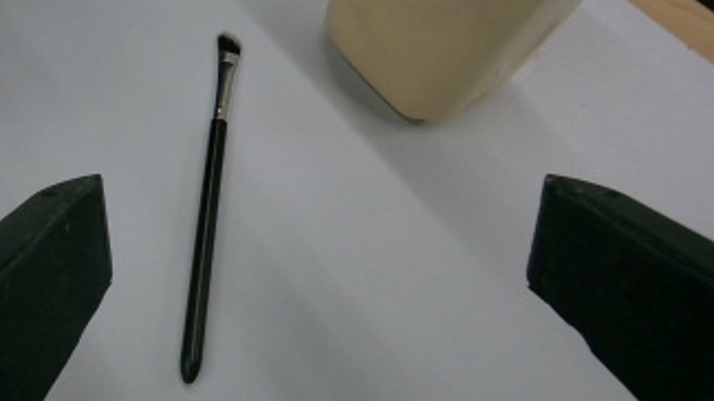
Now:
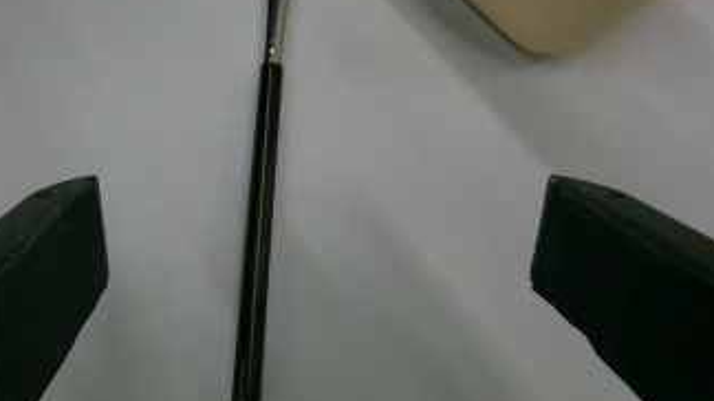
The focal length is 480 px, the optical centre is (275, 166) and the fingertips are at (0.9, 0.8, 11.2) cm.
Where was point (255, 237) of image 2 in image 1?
[201, 243]
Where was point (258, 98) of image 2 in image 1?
[208, 144]
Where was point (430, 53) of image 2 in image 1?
[338, 117]
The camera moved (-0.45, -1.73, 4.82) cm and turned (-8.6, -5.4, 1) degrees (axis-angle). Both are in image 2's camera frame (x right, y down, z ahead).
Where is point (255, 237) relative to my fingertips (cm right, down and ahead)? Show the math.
In image 1: (201, 243)
Lens distortion: small
Without the rotation = (201, 243) rotated by (8.6, 5.4, -1) degrees = (248, 171)
Shift in y = 171 - 237 = -66 px
Pixels from centre = 171 - 166 = 5 px
Depth = (focal length * move down - pixels from centre * move ahead) / shift = (480 * (-1.73) - 5 * 4.82) / (-66) = (-830.4 - 24.1) / (-66) = -854.5 / (-66) = 12.9 cm
Right of the camera = (x - centre x) * depth / focal length = (255 - 275) * 12.9 / 480 = -0.5 cm
Down from the camera = (y - centre y) * depth / focal length = (237 - 166) * 12.9 / 480 = 1.9 cm
Offset = (right, down, depth) - fingertips = (-0.5, 1.9, 12.9) - (0.9, 0.8, 11.2) = (-1.4, 1.1, 1.7) cm
Between the fingers? maybe
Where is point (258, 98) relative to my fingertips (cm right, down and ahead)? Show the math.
In image 1: (208, 144)
Lens distortion: small
Without the rotation = (208, 144) rotated by (8.6, 5.4, -1) degrees = (252, 72)
Shift in y = 72 - 98 = -26 px
Pixels from centre = 72 - 166 = -94 px
Depth = (focal length * move down - pixels from centre * move ahead) / shift = (480 * (-1.73) - (-94) * 4.82) / (-26) = (-830.4 - (-453.08)) / (-26) = -377.32 / (-26) = 14.5 cm
Right of the camera = (x - centre x) * depth / focal length = (258 - 275) * 14.5 / 480 = -0.5 cm
Down from the camera = (y - centre y) * depth / focal length = (98 - 166) * 14.5 / 480 = -2.1 cm
Offset = (right, down, depth) - fingertips = (-0.5, -2.1, 14.5) - (0.9, 0.8, 11.2) = (-1.4, -2.9, 3.3) cm
Between the fingers? no
